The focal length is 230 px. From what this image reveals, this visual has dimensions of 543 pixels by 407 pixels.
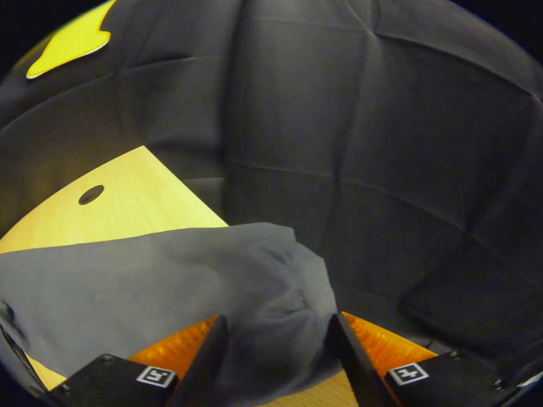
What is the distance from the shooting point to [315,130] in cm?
41.9

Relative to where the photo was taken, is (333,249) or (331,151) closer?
(331,151)

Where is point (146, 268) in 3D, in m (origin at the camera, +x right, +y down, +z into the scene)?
(-0.112, 0.062, 0.168)

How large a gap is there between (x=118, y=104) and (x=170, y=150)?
7.69 inches

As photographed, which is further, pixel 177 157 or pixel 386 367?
pixel 177 157

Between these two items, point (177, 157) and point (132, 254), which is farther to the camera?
point (177, 157)

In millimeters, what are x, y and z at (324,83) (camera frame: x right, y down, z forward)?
(98, -265, 362)

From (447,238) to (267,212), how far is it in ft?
1.41

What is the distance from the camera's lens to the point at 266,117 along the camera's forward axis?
1.452 ft

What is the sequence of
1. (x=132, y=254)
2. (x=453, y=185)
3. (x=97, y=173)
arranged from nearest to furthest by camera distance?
(x=132, y=254) < (x=453, y=185) < (x=97, y=173)

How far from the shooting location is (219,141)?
542 mm

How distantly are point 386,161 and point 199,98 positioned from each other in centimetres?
43.6

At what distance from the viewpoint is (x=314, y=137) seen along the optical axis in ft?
1.40

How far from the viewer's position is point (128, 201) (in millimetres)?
292

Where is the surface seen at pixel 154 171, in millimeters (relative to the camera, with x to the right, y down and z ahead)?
(-208, -70, 355)

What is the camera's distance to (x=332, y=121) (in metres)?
0.40

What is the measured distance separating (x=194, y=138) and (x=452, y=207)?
1.963ft

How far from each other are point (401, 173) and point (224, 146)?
413mm

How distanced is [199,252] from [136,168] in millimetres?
306

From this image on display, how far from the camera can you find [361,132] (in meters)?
0.38

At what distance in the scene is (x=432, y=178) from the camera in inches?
13.20

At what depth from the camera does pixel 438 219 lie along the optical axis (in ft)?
1.16

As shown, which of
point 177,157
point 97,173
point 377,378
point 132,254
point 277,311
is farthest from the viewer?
point 177,157
